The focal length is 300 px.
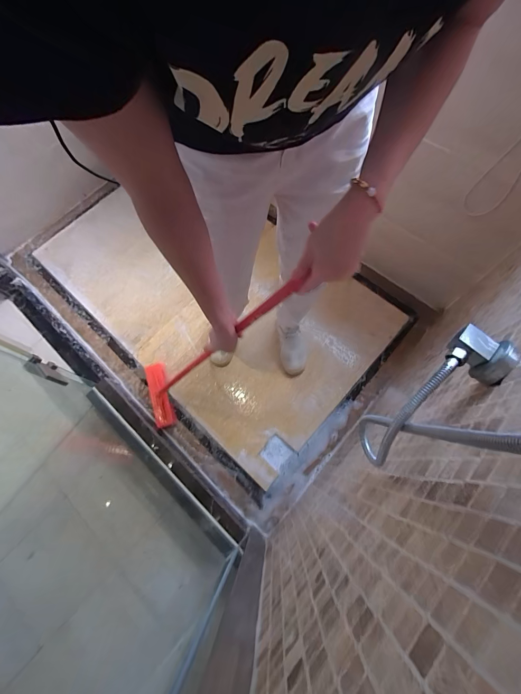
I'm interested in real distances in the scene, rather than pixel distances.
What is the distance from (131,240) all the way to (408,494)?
4.571 feet

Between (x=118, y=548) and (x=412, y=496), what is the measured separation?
3.439 feet

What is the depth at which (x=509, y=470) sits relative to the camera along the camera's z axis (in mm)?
242

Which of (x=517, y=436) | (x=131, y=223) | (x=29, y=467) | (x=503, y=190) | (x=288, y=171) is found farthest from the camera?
(x=131, y=223)

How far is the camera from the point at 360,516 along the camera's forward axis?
1.444ft

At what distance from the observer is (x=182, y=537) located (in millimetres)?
1011

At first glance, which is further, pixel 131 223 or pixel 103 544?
pixel 131 223

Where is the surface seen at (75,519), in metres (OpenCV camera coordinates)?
(-0.623, 0.582, 1.013)

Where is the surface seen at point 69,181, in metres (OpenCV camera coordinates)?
(-0.920, -0.798, 1.448)

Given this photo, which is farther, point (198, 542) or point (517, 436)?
point (198, 542)

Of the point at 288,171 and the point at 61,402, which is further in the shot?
the point at 61,402

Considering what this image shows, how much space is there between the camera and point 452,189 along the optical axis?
33.08 inches

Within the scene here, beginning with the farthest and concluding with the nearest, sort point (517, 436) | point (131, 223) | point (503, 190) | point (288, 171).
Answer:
1. point (131, 223)
2. point (503, 190)
3. point (288, 171)
4. point (517, 436)

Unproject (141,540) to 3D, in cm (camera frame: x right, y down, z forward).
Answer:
(-39.9, 65.2, 101.2)

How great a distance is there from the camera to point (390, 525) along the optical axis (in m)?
0.35

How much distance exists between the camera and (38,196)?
4.539 ft

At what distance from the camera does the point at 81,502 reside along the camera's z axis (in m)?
1.03

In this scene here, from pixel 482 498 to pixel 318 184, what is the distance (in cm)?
53.8

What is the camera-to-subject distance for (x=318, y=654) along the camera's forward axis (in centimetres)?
28.5

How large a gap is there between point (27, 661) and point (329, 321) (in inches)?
56.26

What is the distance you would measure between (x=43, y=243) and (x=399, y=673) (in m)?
1.77

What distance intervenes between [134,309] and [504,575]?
1320 mm

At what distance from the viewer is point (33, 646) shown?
873 mm
